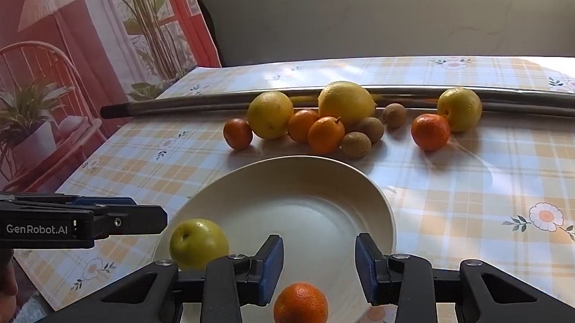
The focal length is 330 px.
Along the image's vertical axis, the yellow-green fruit near (269, 113) is displaced from the tangerine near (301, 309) in this direction: up.
Vertical direction in the photo, the small brown round fruit near (355, 143) to the tangerine: down.
Relative to the tangerine, the yellow-green fruit near (269, 113) in camera depth is farther.
the small brown round fruit near (355, 143) is the destination; in depth from the camera, the tangerine goes farther
